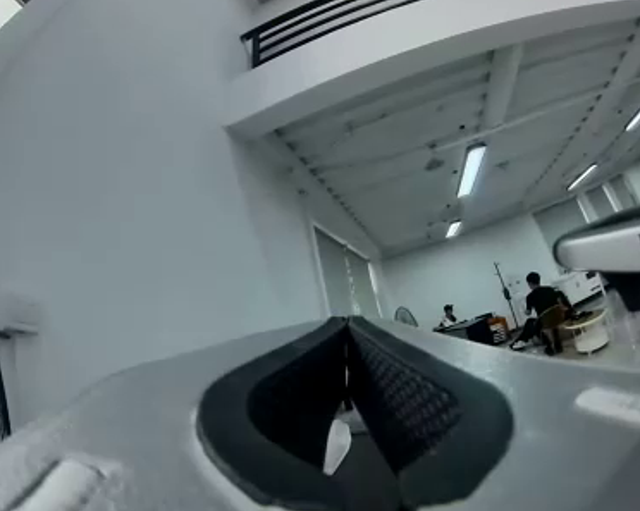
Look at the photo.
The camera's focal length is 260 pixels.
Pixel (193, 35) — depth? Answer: Pixel (193, 35) sits 1.25 m from the camera.
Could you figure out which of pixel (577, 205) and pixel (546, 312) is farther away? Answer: Comparing pixel (577, 205) with pixel (546, 312), the object at greater depth is pixel (577, 205).
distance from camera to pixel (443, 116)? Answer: In camera coordinates, pixel (443, 116) has a depth of 2.00 m.
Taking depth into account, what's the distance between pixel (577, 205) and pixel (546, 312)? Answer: Going straight from pixel (577, 205) to pixel (546, 312) covers 3.25 m.
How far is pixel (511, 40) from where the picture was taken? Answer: Seen from the camera, pixel (511, 40) lies at a depth of 0.98 m.
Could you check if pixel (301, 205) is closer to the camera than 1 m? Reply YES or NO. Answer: NO
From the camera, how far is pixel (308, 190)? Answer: Pixel (308, 190) appears at a camera distance of 2.62 m.
